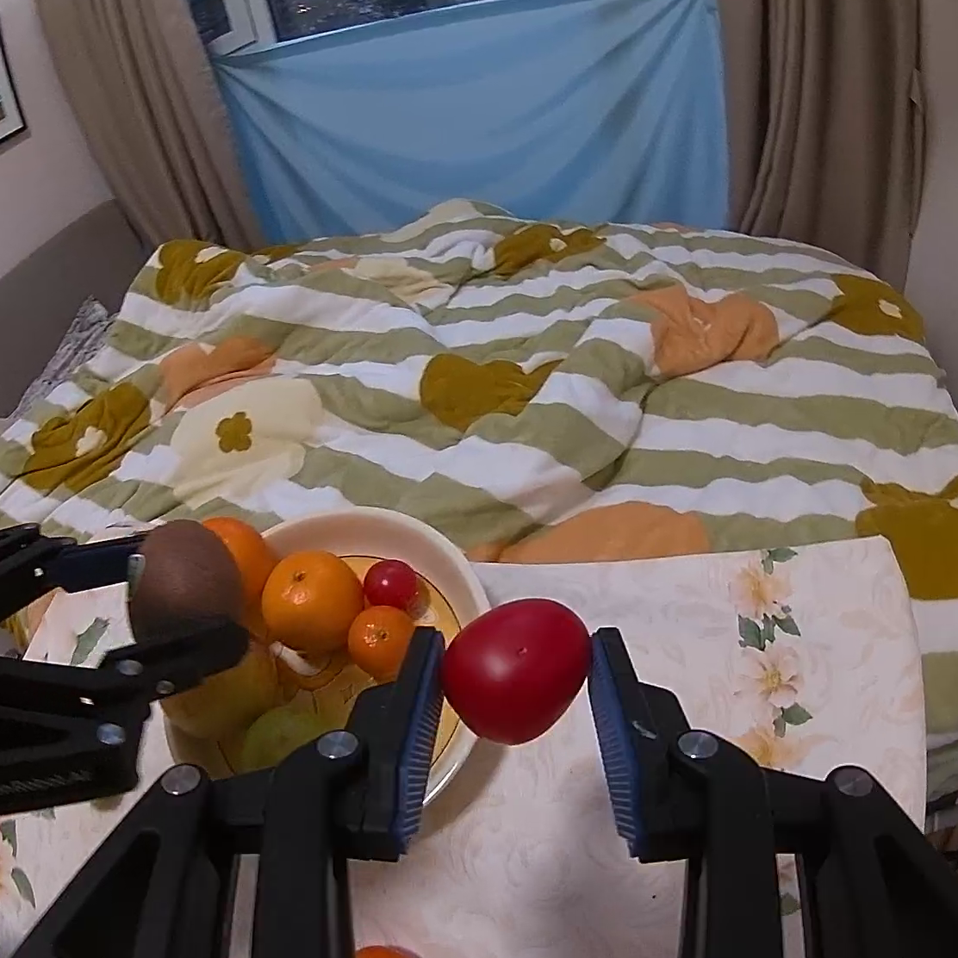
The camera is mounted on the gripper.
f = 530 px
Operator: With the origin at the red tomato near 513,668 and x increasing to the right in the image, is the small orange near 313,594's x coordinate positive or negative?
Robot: negative
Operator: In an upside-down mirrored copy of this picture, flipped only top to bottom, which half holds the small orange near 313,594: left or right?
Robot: left
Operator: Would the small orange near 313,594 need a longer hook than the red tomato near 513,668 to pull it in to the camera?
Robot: yes
